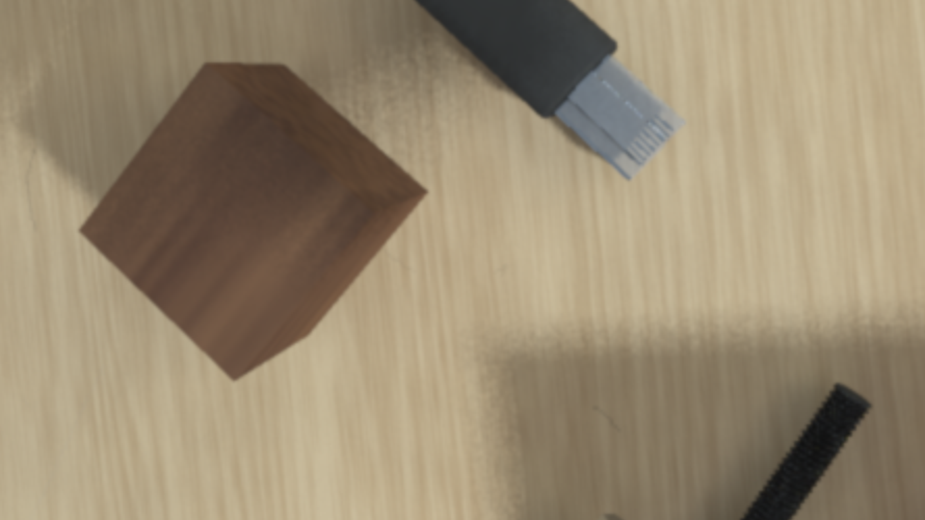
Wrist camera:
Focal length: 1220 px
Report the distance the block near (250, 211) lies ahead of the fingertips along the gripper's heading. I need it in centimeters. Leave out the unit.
7
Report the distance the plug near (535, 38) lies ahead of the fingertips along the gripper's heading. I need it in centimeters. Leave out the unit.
9
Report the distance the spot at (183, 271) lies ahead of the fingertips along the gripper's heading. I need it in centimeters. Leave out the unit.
7
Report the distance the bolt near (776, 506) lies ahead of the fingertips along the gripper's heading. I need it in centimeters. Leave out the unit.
6
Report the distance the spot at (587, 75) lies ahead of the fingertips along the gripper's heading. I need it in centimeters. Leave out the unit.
9
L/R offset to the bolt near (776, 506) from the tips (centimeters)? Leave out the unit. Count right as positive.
+5
